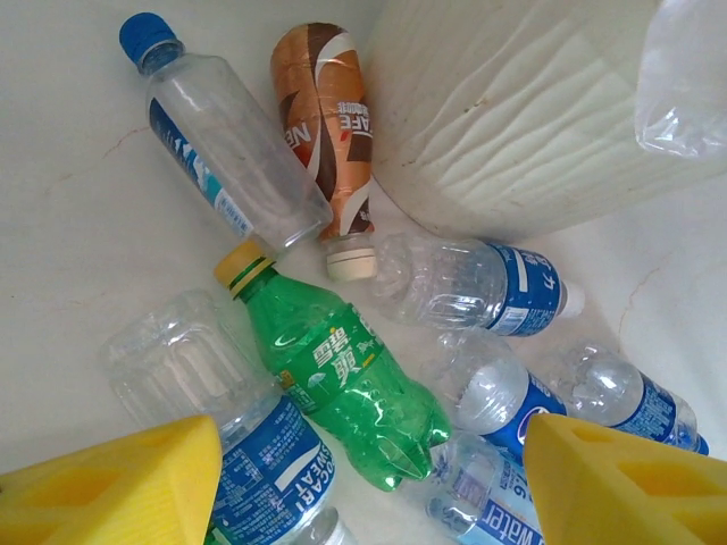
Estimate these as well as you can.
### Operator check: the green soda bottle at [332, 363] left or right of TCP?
left

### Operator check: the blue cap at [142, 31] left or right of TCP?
left

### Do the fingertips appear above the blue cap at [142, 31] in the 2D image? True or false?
false

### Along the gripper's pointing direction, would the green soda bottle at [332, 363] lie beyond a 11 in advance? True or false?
false

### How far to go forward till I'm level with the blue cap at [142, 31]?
roughly 22.0 cm

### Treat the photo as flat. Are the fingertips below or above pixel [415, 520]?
above

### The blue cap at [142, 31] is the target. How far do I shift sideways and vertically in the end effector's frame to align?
left by 13.1 cm / up by 8.7 cm

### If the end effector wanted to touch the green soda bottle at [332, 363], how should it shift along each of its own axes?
left by 1.9 cm / down by 7.2 cm / forward by 12.0 cm

